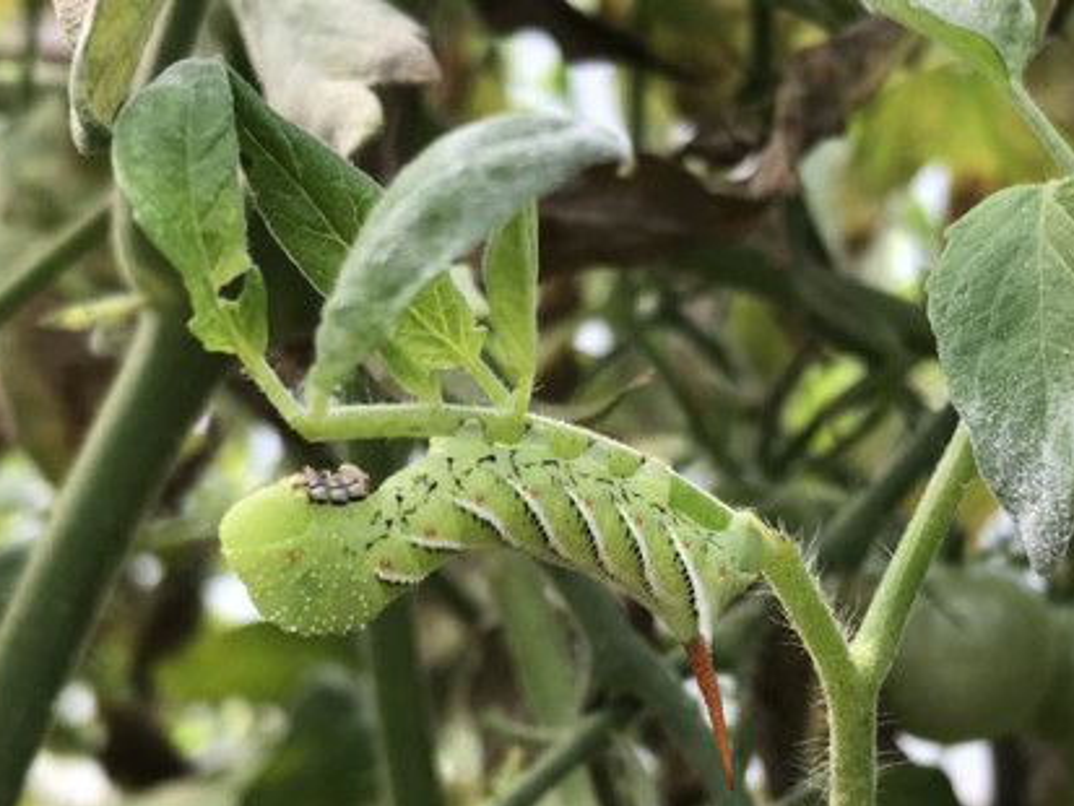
the green tomato fruit at [971, 656] width (real)	0.03m
deeper object, the green tomato fruit at [971, 656] vs the caterpillar segment	the green tomato fruit
